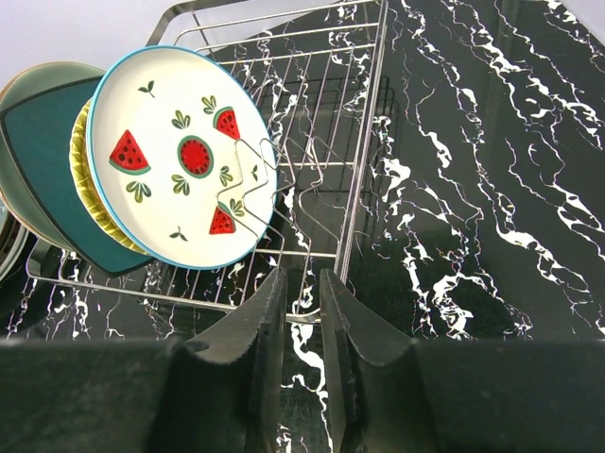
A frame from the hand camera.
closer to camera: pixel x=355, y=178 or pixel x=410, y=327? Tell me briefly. Going with pixel x=410, y=327.
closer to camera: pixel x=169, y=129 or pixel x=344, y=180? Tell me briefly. Going with pixel x=169, y=129.
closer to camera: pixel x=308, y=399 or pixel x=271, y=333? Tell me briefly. Going with pixel x=271, y=333.
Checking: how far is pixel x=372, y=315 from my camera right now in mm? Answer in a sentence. It's 96 millimeters away.
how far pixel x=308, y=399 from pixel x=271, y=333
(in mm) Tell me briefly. Somewhere around 264 millimeters.
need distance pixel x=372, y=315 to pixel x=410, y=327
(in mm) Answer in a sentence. It comes to 257 millimeters.
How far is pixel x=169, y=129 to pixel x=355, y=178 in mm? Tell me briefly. About 202 millimeters apart.
